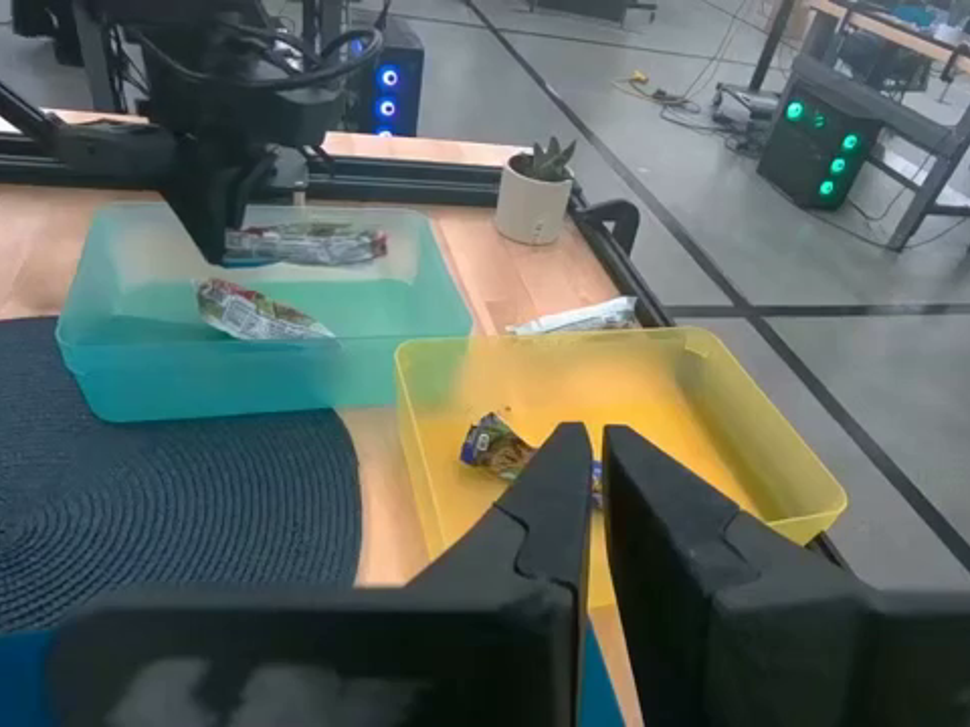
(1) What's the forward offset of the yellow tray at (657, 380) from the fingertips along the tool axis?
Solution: ~0.400 metres.
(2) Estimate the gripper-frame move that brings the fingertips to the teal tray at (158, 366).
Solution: 0.237 metres left / 0.088 metres down / 0.271 metres forward.
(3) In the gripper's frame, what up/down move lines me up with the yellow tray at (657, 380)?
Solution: 0.150 metres down.
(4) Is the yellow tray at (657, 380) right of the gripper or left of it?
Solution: Right.
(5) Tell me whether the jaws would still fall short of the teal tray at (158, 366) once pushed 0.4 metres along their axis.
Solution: No.
